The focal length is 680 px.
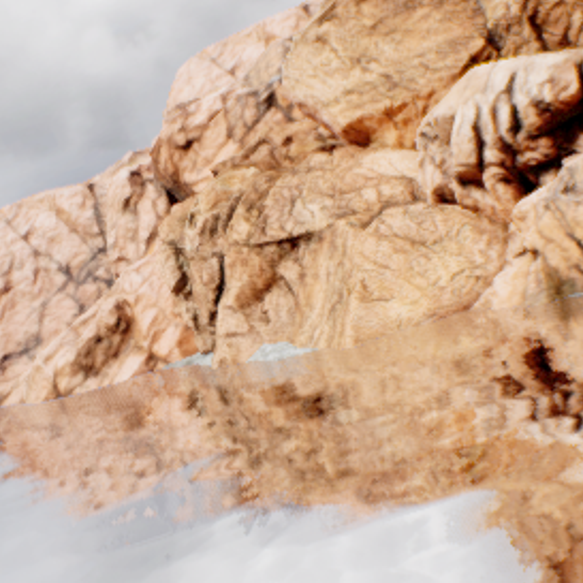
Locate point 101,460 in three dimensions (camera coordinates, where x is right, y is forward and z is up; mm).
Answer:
(-9204, 31474, -8132)

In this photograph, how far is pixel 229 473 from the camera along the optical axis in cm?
2353

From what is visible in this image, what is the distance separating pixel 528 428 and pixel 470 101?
29.5 meters

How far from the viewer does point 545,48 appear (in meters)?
47.5

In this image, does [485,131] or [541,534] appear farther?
[485,131]

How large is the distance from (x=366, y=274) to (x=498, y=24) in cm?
1799

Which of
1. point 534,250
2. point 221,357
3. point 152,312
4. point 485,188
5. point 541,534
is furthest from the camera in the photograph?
point 152,312

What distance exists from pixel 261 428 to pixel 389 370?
714 centimetres

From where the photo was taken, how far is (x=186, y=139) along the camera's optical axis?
7548 centimetres

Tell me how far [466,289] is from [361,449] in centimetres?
2352

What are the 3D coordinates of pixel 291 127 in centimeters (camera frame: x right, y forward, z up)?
(-56, 6598, 1537)

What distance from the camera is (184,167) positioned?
2980 inches

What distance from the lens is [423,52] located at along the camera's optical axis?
51.4 meters

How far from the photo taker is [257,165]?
210 feet

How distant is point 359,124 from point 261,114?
19967mm

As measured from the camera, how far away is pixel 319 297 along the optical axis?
1915 inches

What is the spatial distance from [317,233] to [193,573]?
3900 cm

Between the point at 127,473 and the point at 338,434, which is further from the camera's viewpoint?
the point at 127,473

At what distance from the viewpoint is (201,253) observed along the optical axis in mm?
56827

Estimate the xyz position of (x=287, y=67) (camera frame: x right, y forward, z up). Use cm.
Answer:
(-88, 5956, 1891)

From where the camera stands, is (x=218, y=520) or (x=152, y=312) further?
(x=152, y=312)

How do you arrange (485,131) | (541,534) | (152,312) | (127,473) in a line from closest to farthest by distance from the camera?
(541,534) → (127,473) → (485,131) → (152,312)

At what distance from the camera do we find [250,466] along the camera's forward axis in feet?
77.4
